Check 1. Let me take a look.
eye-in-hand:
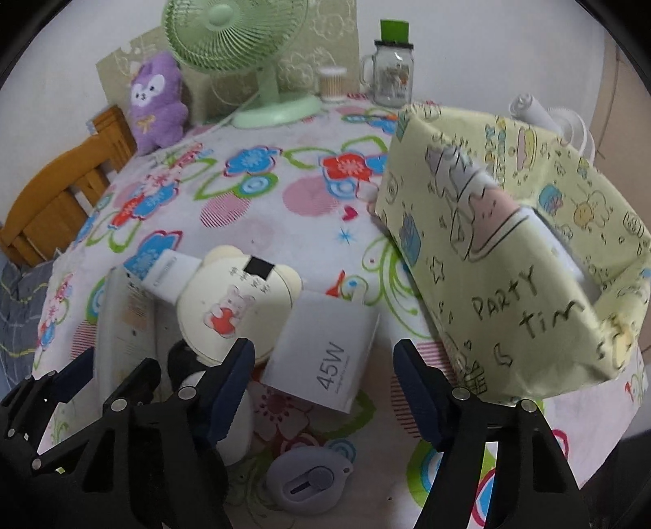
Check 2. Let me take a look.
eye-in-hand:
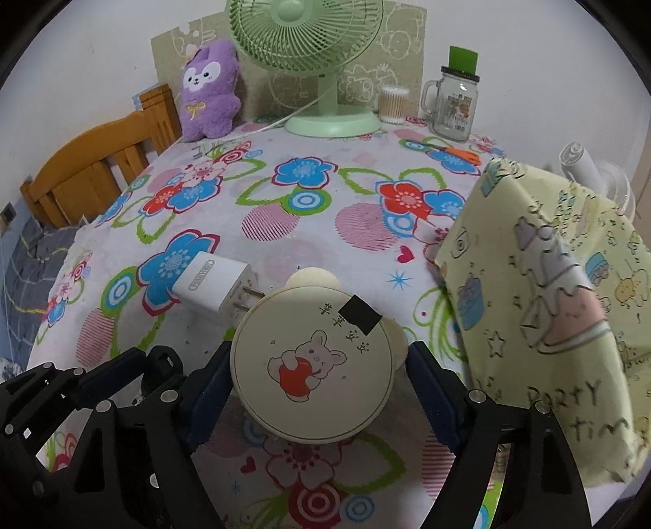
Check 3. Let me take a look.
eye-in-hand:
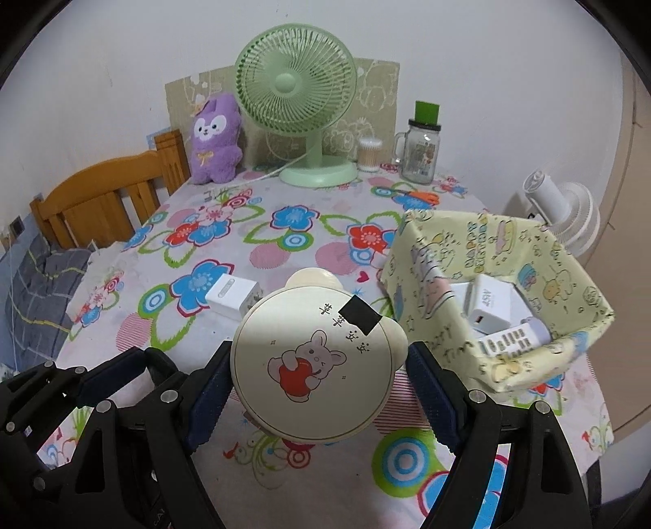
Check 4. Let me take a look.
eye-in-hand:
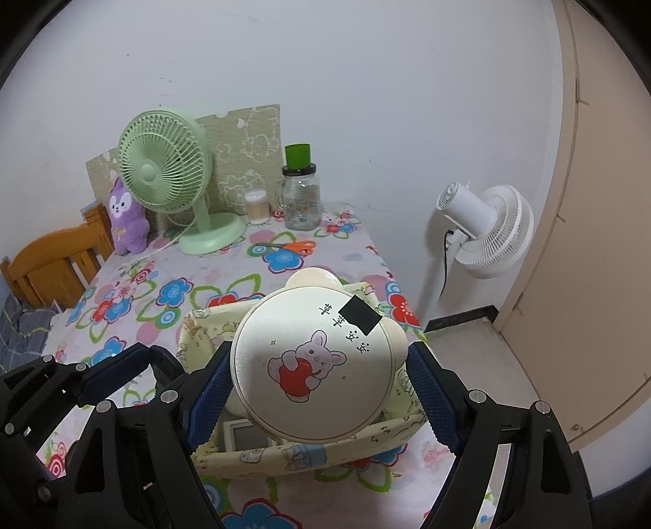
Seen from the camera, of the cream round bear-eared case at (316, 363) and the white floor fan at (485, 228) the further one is the white floor fan.
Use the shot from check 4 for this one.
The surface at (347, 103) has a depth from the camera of 0.501 m.
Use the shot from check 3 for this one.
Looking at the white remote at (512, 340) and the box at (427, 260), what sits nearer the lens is the box.
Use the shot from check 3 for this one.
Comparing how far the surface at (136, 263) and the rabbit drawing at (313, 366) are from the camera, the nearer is the rabbit drawing at (313, 366).
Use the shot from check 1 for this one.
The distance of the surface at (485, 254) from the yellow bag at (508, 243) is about 0.014 m.
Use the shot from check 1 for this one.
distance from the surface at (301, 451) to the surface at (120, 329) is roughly 0.125 m
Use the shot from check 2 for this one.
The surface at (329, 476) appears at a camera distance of 0.099 m.
